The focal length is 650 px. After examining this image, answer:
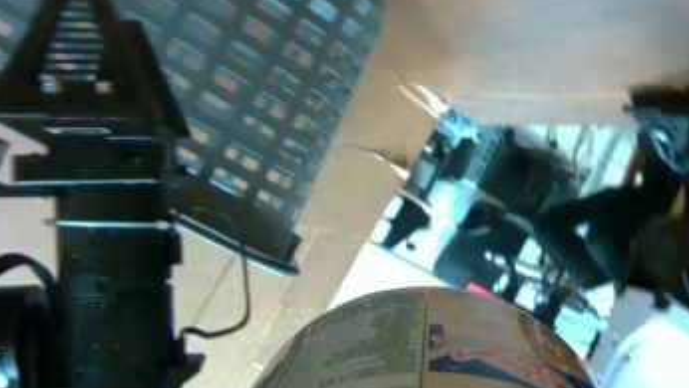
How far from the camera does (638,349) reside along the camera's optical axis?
38.6cm

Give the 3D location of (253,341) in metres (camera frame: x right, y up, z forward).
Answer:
(-0.117, -0.197, 0.879)

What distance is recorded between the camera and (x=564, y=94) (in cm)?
61.2

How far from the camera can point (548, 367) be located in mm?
84

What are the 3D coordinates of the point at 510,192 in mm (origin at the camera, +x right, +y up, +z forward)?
(938, 11, 3546)

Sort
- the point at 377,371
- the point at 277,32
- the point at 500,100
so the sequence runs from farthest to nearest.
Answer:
the point at 500,100 → the point at 277,32 → the point at 377,371

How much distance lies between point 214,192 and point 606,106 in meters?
0.36

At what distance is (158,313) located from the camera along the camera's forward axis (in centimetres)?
35.6

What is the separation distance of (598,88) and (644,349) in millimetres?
259

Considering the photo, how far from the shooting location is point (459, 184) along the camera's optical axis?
379.7 cm

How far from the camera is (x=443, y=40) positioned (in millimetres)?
671

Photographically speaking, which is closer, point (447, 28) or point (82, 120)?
point (82, 120)

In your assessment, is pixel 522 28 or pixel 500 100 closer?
pixel 522 28

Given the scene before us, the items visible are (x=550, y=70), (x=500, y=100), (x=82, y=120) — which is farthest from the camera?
(x=500, y=100)

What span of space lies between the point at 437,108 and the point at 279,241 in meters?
0.46

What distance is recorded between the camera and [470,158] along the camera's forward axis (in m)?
3.82

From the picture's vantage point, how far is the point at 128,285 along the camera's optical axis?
1.132ft

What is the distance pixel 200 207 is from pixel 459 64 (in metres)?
0.34

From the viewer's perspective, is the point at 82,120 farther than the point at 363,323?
Yes

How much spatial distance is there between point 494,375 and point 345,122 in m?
0.82

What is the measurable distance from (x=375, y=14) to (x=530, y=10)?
13.3cm

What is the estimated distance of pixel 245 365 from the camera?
2.880 feet

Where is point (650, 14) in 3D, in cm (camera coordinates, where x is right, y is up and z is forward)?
(20.1, 11.8, 40.5)
